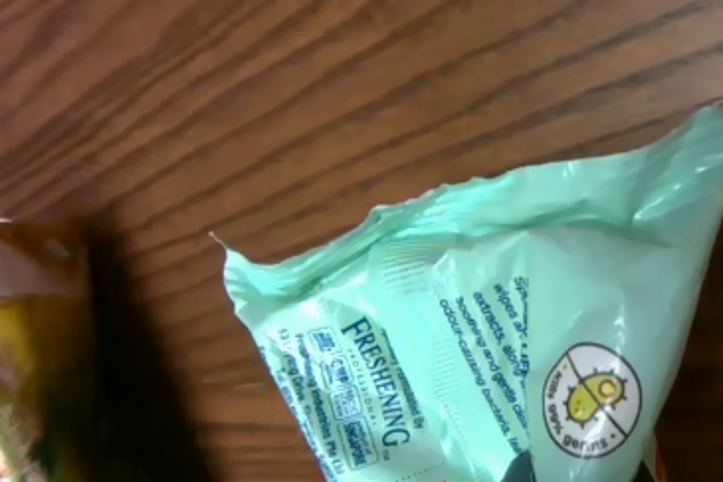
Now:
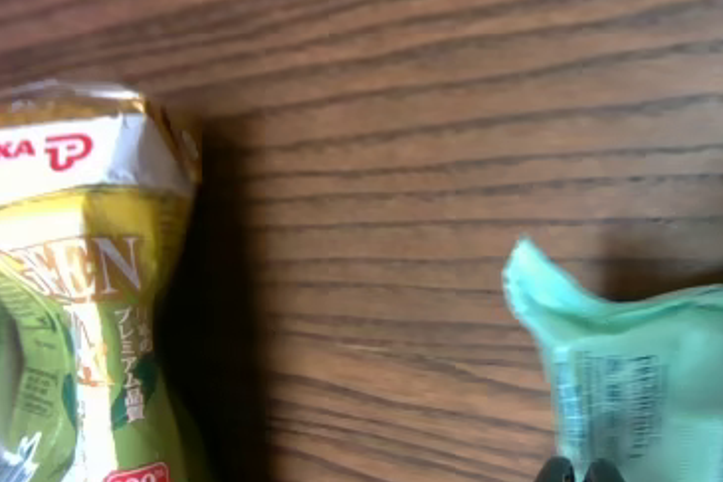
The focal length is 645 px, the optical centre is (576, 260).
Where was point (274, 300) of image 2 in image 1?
[178, 361]
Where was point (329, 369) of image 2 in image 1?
[235, 411]
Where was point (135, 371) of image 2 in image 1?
[31, 456]
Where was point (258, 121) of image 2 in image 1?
[118, 210]
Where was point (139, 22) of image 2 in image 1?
[13, 152]
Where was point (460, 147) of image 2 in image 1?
[264, 185]
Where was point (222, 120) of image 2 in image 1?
[94, 216]
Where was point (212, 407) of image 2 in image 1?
[167, 467]
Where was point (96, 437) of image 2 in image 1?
out of view
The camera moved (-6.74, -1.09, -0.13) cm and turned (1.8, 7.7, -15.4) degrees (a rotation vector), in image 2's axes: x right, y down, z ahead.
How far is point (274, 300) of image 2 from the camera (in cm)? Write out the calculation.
Match in image 1: (178, 361)
Lens distortion: small
Without the rotation = (178, 361) rotated by (-1.8, -7.7, 15.4) degrees = (29, 259)
Disparity in x = 29 - 274 = -245 px
Pixels from centre = 29 - 576 = -547 px
Depth = (focal length * move right - pixels from centre * move ahead) / disparity = (645 * (-6.74) - (-547) * (-0.13)) / (-245) = (-4347.3 - 71.11) / (-245) = -4418.41 / (-245) = 18.0 cm
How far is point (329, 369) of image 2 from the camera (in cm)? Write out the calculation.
Match in image 1: (235, 411)
Lens distortion: small
Without the rotation = (235, 411) rotated by (-1.8, -7.7, 15.4) degrees = (78, 329)
Disparity in x = 78 - 329 = -251 px
Pixels from centre = 78 - 576 = -498 px
Depth = (focal length * move right - pixels from centre * move ahead) / disparity = (645 * (-6.74) - (-498) * (-0.13)) / (-251) = (-4347.3 - 64.74) / (-251) = -4412.04 / (-251) = 17.6 cm
